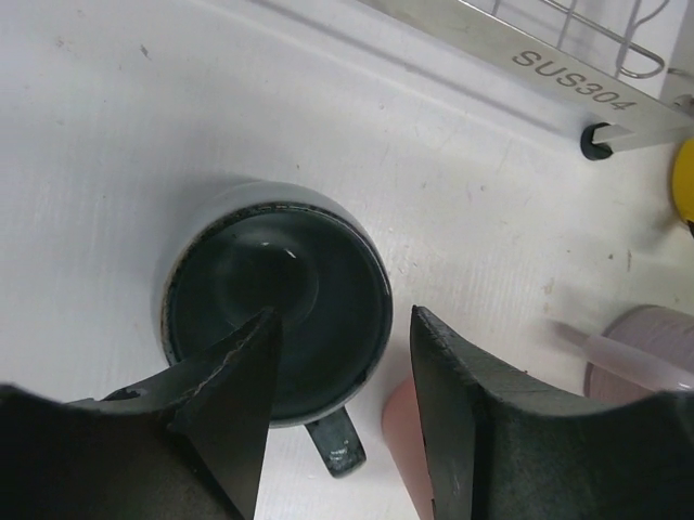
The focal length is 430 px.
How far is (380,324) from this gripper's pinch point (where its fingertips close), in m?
0.014

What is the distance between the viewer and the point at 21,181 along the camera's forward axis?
0.629ft

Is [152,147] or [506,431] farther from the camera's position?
[152,147]

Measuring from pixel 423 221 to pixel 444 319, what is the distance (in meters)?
0.061

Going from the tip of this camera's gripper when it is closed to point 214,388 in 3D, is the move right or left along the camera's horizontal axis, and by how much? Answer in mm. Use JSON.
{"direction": "left", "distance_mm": 25}

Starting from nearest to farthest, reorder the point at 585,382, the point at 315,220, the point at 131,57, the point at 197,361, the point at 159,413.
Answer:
1. the point at 159,413
2. the point at 197,361
3. the point at 315,220
4. the point at 131,57
5. the point at 585,382

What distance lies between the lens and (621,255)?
0.948 ft

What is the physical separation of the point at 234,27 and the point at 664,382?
0.282 metres

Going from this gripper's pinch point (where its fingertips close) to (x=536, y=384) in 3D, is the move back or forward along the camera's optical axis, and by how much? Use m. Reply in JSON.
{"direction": "back", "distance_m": 0.066}

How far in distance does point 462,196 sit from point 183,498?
0.221 metres

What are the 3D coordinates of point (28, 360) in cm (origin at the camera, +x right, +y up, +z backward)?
(-15.2, -4.6, -20.0)

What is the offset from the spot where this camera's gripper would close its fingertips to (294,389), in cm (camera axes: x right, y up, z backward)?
(-2.0, -2.8, -0.8)

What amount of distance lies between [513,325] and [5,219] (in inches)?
11.02

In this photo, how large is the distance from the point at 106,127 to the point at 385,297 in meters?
0.155

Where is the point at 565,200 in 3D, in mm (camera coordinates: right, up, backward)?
(140, 41, -272)

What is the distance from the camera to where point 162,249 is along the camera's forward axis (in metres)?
0.210

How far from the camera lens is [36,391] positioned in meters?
0.202

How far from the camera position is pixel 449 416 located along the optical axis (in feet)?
0.298

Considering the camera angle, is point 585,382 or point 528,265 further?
point 585,382

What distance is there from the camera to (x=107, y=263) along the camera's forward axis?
0.205m

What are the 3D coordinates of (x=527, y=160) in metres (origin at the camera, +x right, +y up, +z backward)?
(0.111, 0.064, -0.261)

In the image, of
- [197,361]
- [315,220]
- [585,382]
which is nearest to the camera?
[197,361]

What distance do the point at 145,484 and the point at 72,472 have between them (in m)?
0.017

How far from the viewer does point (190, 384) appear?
8.1 centimetres

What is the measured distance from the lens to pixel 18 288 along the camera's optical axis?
196 mm

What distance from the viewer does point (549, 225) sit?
0.887 feet

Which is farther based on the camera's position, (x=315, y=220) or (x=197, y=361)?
(x=315, y=220)
